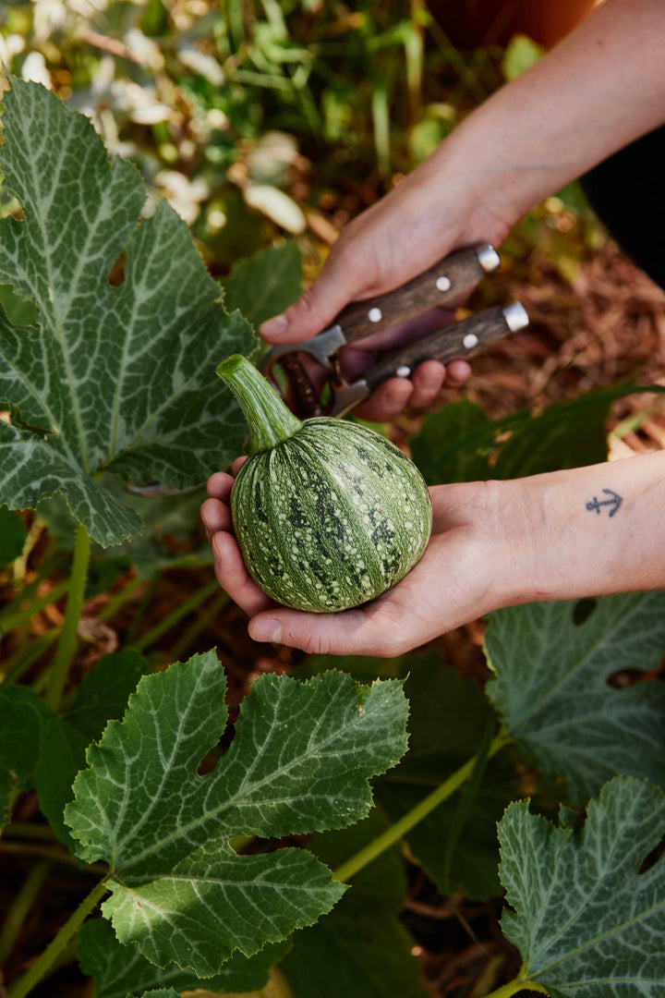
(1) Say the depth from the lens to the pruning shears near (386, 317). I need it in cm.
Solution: 81.5
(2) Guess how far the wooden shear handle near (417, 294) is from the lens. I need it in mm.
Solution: 821
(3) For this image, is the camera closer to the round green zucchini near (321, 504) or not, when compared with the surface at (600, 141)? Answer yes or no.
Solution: Yes.
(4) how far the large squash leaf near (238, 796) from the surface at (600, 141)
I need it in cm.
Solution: 48.6
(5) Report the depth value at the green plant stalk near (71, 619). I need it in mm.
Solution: 751
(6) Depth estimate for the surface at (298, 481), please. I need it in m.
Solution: 0.676
